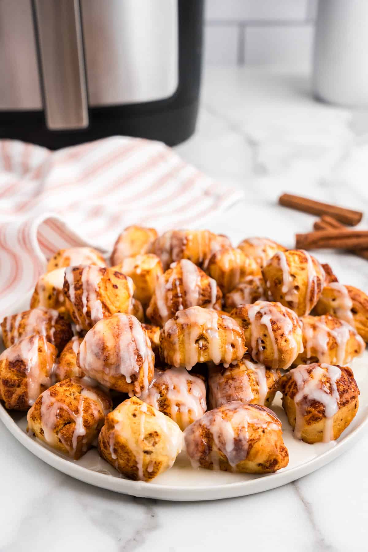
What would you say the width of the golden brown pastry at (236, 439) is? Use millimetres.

Roughly 35 millimetres.

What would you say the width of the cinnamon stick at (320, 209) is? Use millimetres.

Roughly 11 millimetres.

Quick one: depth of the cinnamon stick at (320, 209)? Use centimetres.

Roughly 73.4 centimetres.

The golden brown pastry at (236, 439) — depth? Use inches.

Roughly 17.9 inches.

